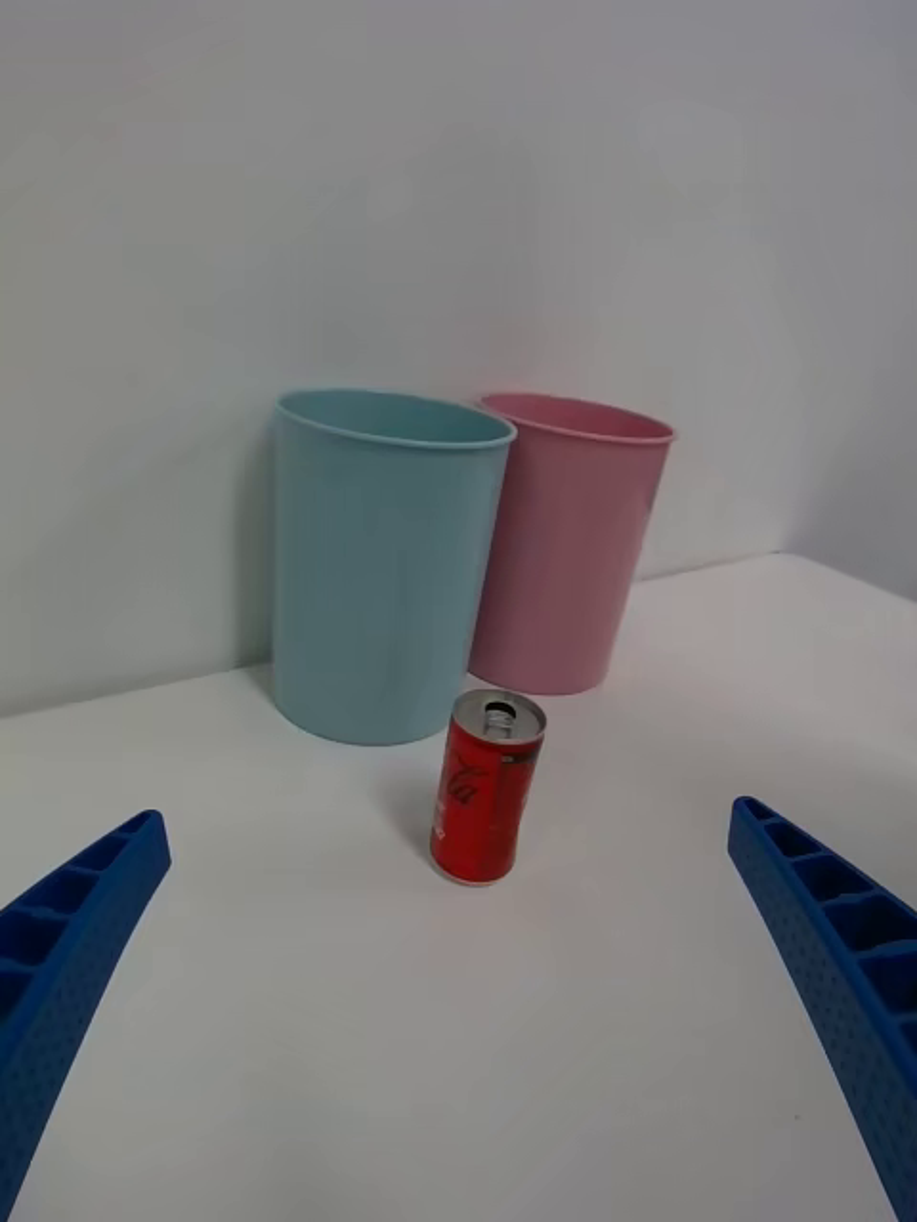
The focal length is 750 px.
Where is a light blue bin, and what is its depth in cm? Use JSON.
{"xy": [383, 537], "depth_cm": 47.1}
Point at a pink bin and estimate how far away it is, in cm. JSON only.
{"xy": [577, 499], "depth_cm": 55.9}
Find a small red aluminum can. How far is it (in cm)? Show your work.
Pixel: (491, 753)
Edges: (463, 880), (505, 692)
Size in the image = √((505 - 463)² + (880 - 692)²) = 193 px
True size ≈ 10.9 cm
Depth = focal length · true size / size in the image = 750 · 10.9 / 193 = 42.4 cm
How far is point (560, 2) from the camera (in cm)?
54.3
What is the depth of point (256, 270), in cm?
49.7
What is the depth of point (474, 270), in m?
0.59
